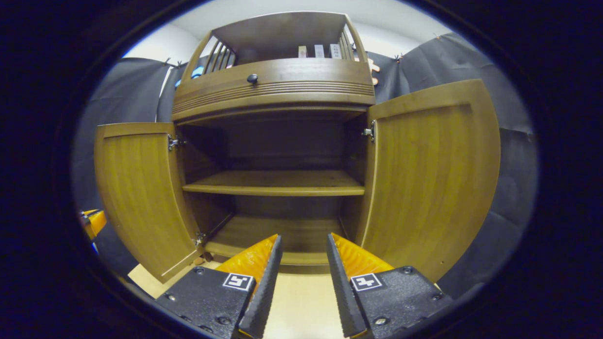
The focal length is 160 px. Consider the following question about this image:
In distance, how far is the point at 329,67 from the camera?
1.056 feet

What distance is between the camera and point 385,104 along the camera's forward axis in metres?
0.27

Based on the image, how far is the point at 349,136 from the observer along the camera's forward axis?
54.4 centimetres

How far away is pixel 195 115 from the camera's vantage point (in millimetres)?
343

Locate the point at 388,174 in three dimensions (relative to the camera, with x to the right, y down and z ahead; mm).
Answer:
(179, 11, 289)

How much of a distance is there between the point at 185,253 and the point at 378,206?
0.64 metres

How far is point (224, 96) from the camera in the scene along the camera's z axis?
1.092 ft

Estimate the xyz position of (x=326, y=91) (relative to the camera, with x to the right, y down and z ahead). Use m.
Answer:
(0.059, -0.210, 0.328)

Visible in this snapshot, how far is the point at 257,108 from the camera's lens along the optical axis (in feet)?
1.13

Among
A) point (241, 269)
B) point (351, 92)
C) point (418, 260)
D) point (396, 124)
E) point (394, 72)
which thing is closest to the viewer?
point (241, 269)

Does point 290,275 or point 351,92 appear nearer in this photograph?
point 351,92

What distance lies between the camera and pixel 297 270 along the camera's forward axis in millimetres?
495

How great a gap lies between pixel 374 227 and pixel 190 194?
1.911ft

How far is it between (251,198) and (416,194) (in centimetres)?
71.2

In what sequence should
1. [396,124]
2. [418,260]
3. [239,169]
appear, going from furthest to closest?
[239,169], [396,124], [418,260]

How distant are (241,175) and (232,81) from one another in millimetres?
377

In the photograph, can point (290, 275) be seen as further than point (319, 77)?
Yes

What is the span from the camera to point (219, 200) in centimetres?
63.6

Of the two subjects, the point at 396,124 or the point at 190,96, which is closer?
the point at 396,124

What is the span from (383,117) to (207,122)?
0.49m

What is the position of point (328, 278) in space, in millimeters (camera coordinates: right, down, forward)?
(98, 460, 444)

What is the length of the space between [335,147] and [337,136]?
0.05 metres

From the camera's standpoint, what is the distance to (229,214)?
2.331 ft
